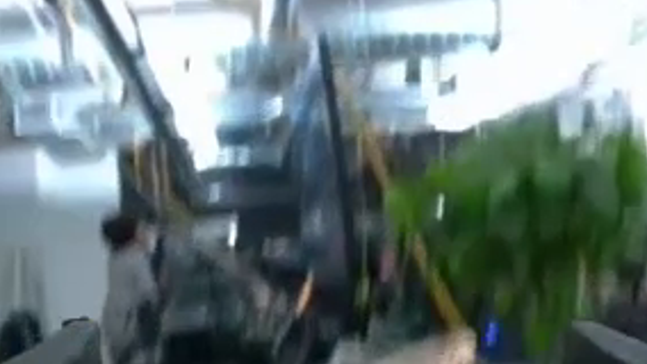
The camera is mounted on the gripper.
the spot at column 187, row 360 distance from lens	60 cm
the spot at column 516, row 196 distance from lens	59 cm
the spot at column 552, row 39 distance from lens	494 cm
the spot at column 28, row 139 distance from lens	487 cm
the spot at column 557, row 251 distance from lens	60 cm
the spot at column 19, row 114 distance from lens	488 cm
